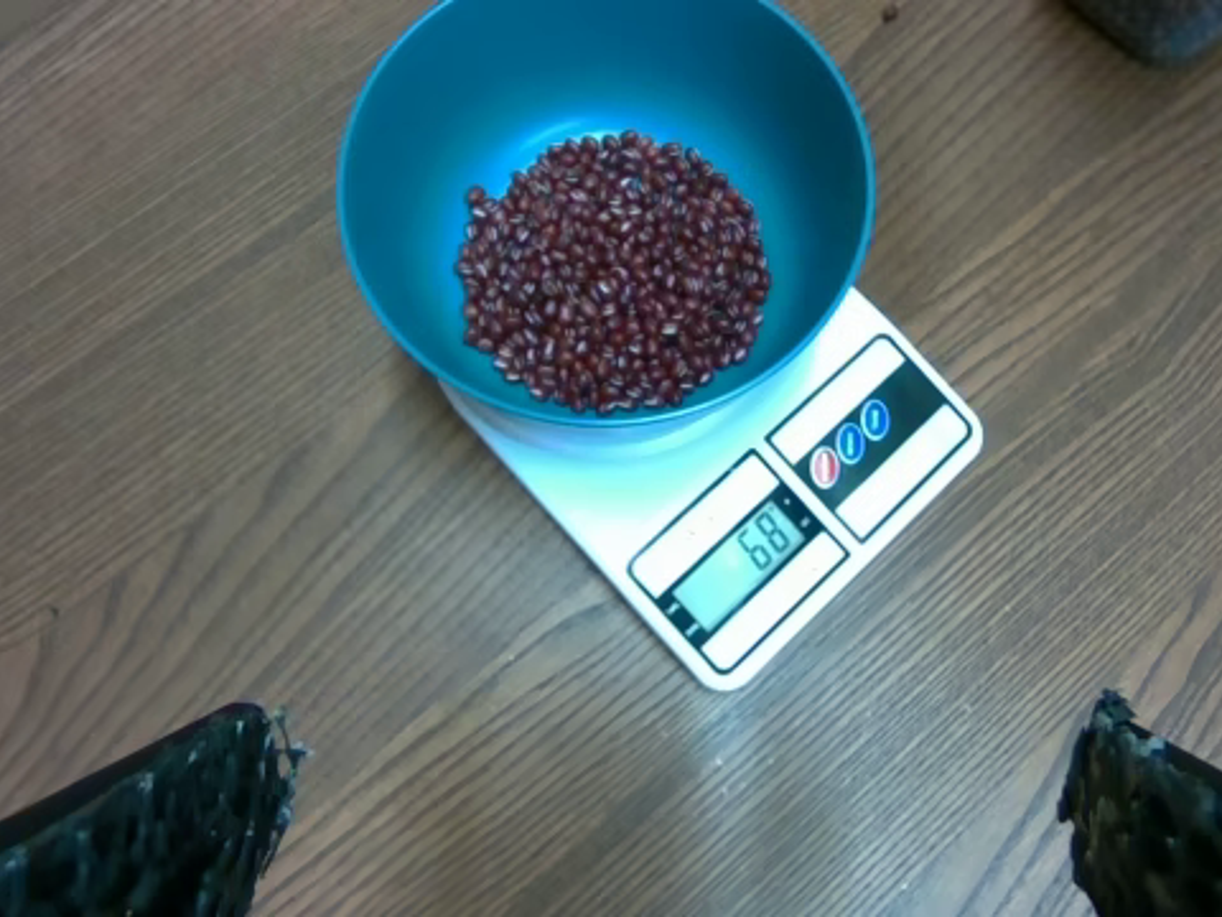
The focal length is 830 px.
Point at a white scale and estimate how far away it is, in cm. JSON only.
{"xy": [729, 508], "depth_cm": 31.2}
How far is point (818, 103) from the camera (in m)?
0.279
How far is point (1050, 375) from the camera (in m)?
0.355
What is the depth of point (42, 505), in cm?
32.3
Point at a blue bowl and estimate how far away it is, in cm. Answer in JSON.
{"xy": [515, 75], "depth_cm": 30.2}
